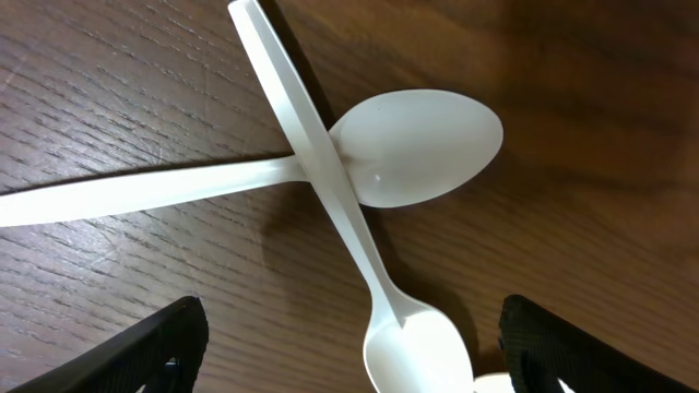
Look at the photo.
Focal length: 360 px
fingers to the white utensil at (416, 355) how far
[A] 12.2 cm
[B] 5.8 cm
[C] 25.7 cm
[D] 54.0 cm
[B]
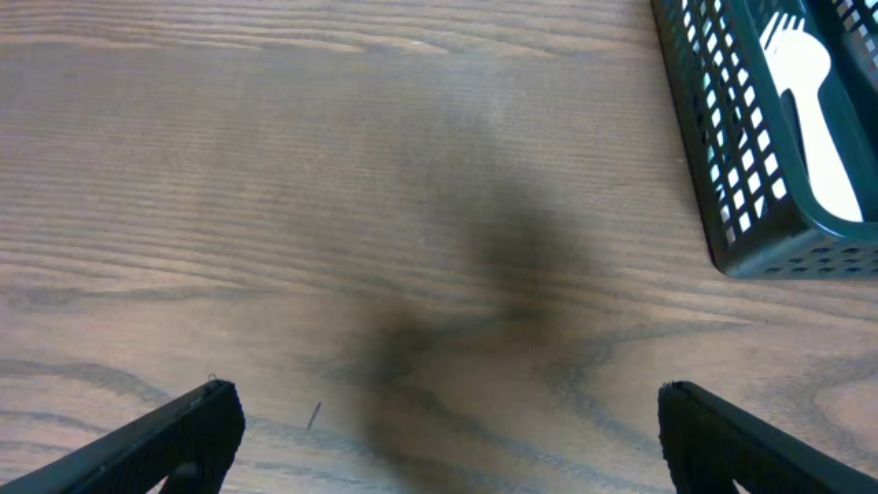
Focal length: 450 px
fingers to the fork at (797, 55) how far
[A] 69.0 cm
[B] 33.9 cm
[B]
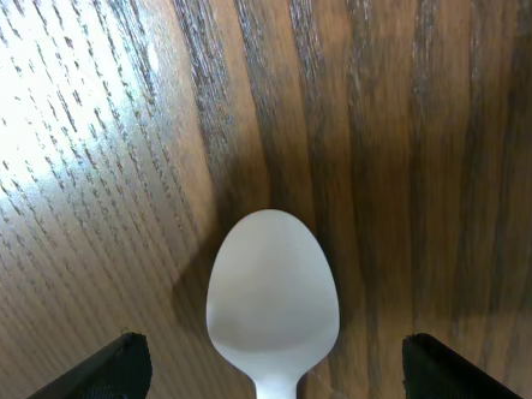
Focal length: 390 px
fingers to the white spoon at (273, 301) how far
1.4 cm.
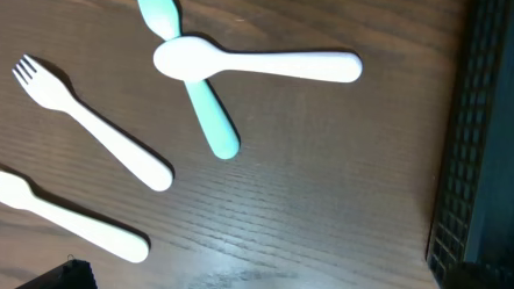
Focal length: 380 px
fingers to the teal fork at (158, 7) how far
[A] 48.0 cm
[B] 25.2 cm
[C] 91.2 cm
[B]
